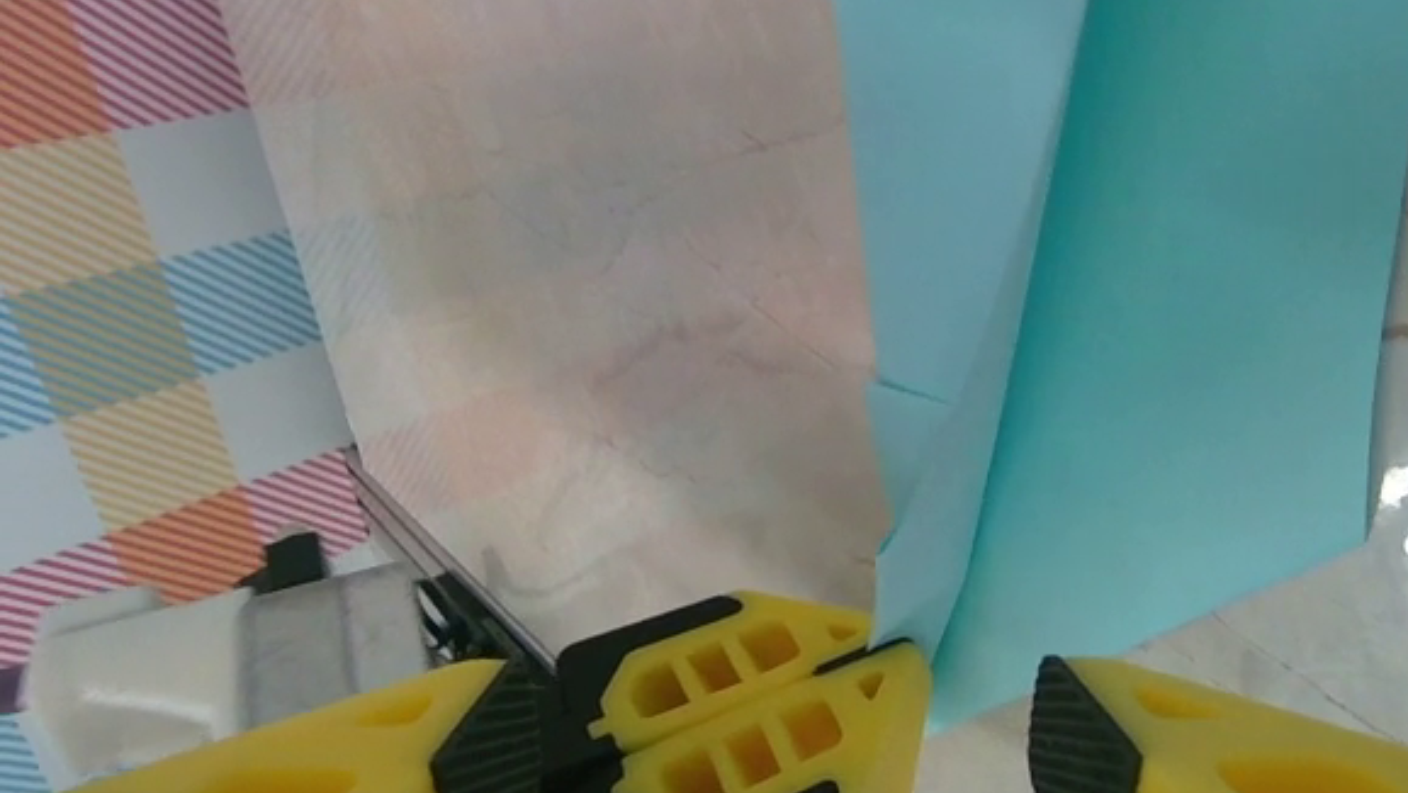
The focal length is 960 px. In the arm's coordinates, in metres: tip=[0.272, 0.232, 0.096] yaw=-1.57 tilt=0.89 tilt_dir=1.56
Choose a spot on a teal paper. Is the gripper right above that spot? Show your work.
Teal paper: at (1185, 422)
Going straight down, the gripper lands at: (1228, 417)
Error right in the picture ≈ -0.006 m
Error up in the picture ≈ -0.004 m
Picture right, in the arm's axes = (cos(yaw), sin(yaw)) = (cos(-1.57), sin(-1.57)) = (0.001, -1.000)
Picture up, in the arm's axes = (-sin(yaw), cos(yaw)) = (1.000, 0.001)
Move = error right × picture right + error up × picture up = -0.006 × (0.001, -1.000) + (-0.004) × (1.000, 0.001) = (-0.004, 0.006) m
Target = tip + move = (0.272, 0.232) + (-0.004, 0.006) = (0.268, 0.238) m
Distance to move = √((-0.004)² + 0.006²) = 0.007 m
Lined up (within 0.02 m)? 0.007 < 0.02, so yes
